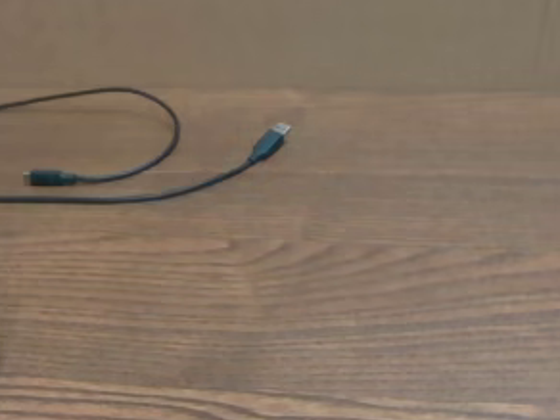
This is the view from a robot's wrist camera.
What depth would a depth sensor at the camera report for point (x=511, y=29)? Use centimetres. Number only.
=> 56.6
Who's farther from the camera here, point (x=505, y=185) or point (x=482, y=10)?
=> point (x=482, y=10)
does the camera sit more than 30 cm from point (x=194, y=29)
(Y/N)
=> Y
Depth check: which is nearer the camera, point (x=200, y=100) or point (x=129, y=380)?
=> point (x=129, y=380)
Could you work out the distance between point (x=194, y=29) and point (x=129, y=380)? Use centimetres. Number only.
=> 38.6
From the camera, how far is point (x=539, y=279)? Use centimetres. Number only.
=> 37.0
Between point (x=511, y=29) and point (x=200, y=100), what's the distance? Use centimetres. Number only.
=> 30.2
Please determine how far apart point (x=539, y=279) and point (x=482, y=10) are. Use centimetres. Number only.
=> 29.6
